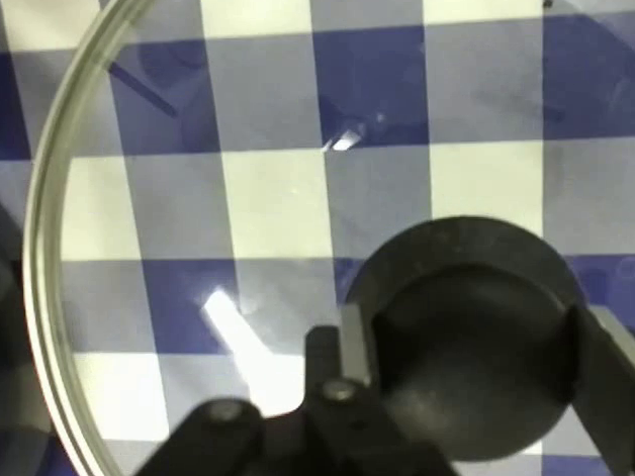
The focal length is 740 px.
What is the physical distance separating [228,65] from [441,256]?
0.145 m

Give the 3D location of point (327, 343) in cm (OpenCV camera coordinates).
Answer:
(0.2, 2.2, 15.5)

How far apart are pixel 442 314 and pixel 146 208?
17.4 centimetres

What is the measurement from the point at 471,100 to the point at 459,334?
13.2 cm

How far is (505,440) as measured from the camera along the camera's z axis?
0.159m

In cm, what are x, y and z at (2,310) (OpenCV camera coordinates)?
(-12.0, 2.8, 28.4)

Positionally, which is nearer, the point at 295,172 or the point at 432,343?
the point at 432,343

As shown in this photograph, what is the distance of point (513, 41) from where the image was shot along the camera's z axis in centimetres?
25.8

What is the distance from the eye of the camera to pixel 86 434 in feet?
0.745

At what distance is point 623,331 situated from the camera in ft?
0.495

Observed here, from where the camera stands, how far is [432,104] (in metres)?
0.269

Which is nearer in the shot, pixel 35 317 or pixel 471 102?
pixel 35 317

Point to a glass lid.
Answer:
(492, 137)

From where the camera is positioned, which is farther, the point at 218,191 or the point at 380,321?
the point at 218,191

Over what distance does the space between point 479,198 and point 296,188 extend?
6.9cm

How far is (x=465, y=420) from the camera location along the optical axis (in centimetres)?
15.7

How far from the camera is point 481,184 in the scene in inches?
10.78

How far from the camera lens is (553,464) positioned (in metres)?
0.299
